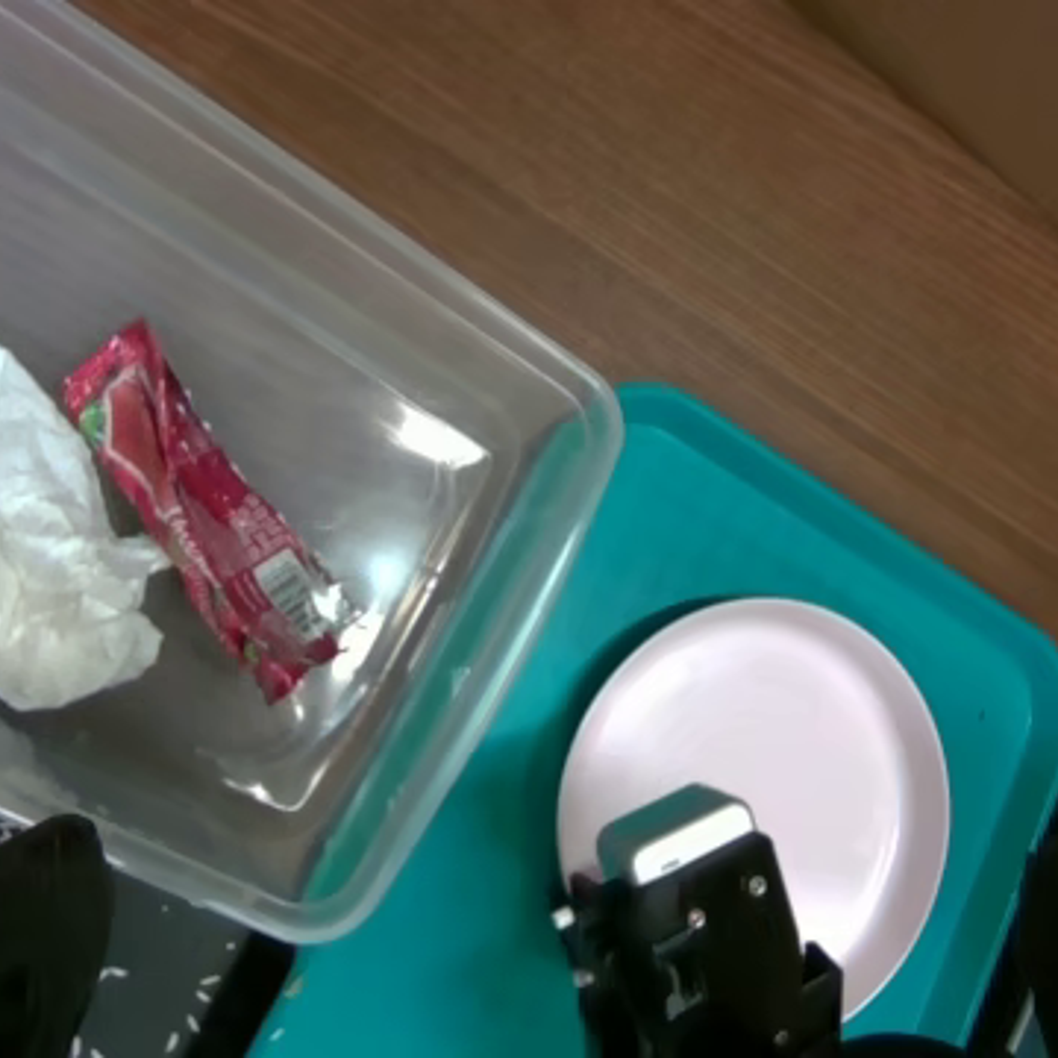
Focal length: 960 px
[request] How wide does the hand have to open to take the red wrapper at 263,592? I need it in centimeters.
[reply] about 3.4 cm
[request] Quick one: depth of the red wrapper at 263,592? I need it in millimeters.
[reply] about 321 mm
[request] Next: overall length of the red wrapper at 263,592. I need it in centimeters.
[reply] about 12.8 cm
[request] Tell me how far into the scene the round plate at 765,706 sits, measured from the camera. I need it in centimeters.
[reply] about 41.8 cm
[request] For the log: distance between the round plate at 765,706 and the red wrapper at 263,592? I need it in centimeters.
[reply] about 21.9 cm
